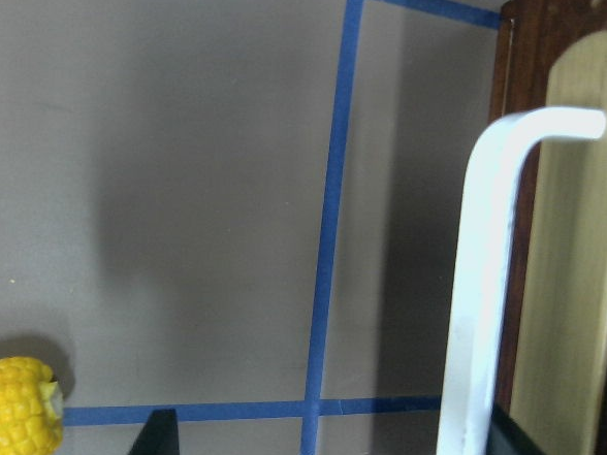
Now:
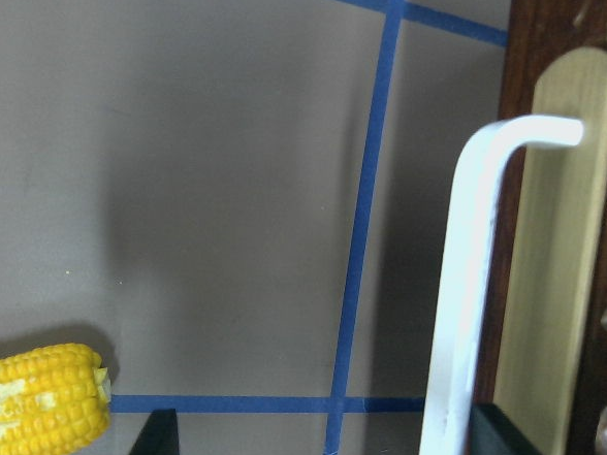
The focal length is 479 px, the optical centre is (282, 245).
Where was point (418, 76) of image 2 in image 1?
[385, 59]
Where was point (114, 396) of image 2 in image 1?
[69, 410]
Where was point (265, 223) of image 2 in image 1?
[226, 220]
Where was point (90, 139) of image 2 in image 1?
[30, 138]
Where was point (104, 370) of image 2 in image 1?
[54, 384]
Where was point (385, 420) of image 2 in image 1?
[364, 422]
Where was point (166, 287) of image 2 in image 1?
[122, 292]
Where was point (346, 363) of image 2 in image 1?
[319, 365]
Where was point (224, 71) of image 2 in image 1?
[174, 60]
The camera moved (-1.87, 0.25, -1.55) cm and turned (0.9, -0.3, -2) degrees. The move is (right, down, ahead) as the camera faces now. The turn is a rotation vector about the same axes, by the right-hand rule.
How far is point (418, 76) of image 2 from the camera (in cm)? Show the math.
Same point in image 1: (385, 59)
Lens distortion: small
With the camera's turn undone = (385, 59) rotated by (-0.9, 0.3, 2) degrees = (393, 71)
Disparity in x = 393 − 418 = -25 px
Pixels from centre = 393 − 282 = 111 px
Depth = (focal length × move right − pixels from centre × move ahead) ÷ disparity = (479 × (-1.87) − 111 × (-1.55)) ÷ (-25) = (-895.73 − (-172.05)) ÷ (-25) = -723.68 ÷ (-25) = 28.9 cm
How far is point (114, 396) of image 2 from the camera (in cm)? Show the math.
Same point in image 1: (69, 410)
Lens distortion: small
With the camera's turn undone = (69, 410) rotated by (-0.9, 0.3, 2) degrees = (65, 411)
Disparity in x = 65 − 114 = -49 px
Pixels from centre = 65 − 282 = -217 px
Depth = (focal length × move right − pixels from centre × move ahead) ÷ disparity = (479 × (-1.87) − (-217) × (-1.55)) ÷ (-49) = (-895.73 − 336.35) ÷ (-49) = -1232.08 ÷ (-49) = 25.1 cm
